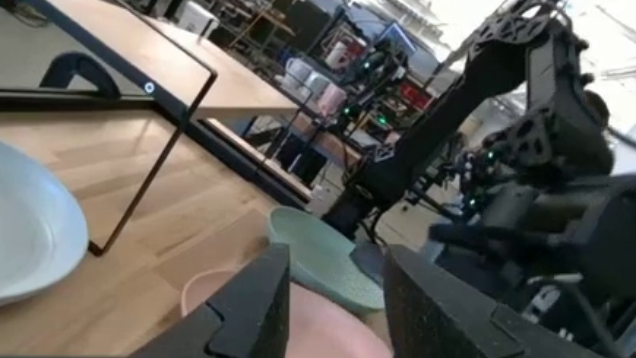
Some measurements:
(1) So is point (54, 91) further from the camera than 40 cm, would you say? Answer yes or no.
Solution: Yes.
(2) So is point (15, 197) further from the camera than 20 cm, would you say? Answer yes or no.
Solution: Yes.
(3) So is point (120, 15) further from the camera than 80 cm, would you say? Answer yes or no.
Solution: No.
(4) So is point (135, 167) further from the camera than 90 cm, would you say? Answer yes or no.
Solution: No.
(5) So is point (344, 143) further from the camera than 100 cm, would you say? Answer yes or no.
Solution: Yes.
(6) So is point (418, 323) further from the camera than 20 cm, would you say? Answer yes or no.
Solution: No.
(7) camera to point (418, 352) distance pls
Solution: About 8.3 cm.
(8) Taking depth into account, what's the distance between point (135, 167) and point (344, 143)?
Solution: About 129.1 cm.
